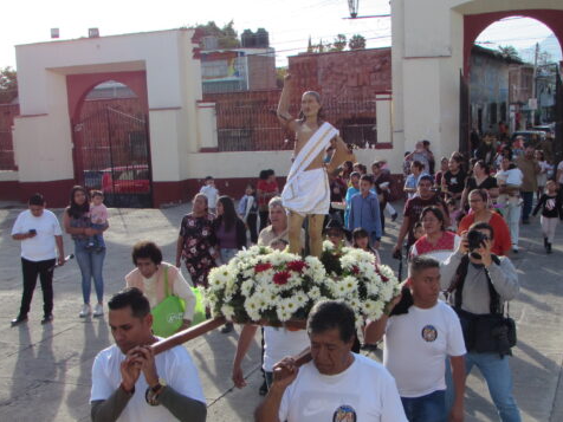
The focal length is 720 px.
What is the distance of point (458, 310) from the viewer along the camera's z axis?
4920 millimetres

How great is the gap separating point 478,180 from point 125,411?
26.4 ft

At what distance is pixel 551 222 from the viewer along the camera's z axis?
11649 mm

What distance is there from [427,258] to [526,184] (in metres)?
10.9

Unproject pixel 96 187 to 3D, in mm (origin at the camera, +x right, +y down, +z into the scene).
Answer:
(-5612, -718, 22175)

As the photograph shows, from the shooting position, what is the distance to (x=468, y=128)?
1756 cm

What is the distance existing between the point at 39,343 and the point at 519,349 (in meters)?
5.31

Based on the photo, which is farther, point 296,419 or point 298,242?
point 298,242

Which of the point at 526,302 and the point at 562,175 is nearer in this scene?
the point at 526,302

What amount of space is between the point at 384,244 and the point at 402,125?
21.1 ft

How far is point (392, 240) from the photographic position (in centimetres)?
1329

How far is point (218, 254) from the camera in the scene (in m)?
8.49

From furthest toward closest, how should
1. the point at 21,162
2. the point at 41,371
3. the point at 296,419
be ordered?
the point at 21,162 > the point at 41,371 > the point at 296,419

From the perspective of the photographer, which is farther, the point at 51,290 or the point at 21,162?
the point at 21,162

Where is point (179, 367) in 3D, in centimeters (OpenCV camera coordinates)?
(-44, 68, 316)

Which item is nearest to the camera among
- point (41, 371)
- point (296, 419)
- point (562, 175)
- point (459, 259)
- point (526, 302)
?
point (296, 419)

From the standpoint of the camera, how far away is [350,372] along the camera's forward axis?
9.93 ft

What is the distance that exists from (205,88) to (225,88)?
133 centimetres

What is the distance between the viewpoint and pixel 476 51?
1188 inches

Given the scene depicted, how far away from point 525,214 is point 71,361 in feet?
32.8

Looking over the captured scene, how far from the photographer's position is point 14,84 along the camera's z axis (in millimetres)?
52144

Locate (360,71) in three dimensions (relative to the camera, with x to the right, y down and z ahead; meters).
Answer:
(3.15, -5.59, 28.95)

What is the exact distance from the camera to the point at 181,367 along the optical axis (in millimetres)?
3167
